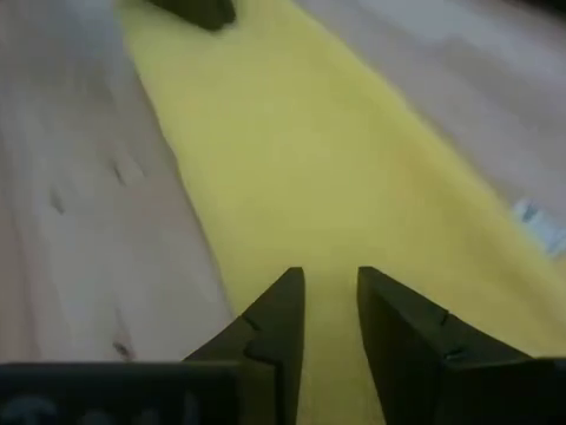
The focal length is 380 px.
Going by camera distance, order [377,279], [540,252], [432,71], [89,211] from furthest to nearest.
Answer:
[432,71] → [89,211] → [540,252] → [377,279]

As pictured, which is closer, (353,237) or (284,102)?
(353,237)

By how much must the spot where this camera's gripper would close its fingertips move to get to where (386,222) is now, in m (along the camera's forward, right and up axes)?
(0.032, 0.024, 0.015)

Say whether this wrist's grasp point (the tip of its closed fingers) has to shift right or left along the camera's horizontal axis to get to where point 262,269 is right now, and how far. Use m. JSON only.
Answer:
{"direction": "left", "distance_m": 0.021}

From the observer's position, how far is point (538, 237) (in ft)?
0.451

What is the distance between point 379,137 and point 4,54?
9.10 inches

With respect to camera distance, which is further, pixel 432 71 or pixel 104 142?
pixel 432 71

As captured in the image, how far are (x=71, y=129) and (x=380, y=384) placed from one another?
181mm

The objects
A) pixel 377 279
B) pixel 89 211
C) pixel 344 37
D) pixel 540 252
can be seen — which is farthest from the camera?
pixel 344 37

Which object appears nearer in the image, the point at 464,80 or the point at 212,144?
the point at 212,144

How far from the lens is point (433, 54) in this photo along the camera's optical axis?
218 mm

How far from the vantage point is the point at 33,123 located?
0.632ft

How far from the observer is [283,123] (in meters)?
0.179

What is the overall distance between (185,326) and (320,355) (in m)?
0.044

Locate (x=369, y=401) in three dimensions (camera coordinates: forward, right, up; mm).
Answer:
(106, 24, -53)

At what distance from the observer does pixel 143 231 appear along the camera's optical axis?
5.82 inches

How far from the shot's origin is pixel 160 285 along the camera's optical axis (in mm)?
133

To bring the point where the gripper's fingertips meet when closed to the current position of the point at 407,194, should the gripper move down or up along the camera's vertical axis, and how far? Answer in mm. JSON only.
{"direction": "up", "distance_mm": 26}

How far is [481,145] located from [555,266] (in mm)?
65

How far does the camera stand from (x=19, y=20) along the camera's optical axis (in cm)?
26.4

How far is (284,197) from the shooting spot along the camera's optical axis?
0.498 feet

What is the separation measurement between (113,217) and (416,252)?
0.117m

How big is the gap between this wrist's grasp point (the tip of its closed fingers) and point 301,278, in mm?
17

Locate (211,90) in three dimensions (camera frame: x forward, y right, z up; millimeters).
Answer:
(196, -36, 62)

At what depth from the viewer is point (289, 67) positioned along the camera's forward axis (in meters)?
0.205

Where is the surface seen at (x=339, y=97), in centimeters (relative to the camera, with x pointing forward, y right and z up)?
(18.8, 2.8, 5.7)

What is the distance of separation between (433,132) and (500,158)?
0.031 metres
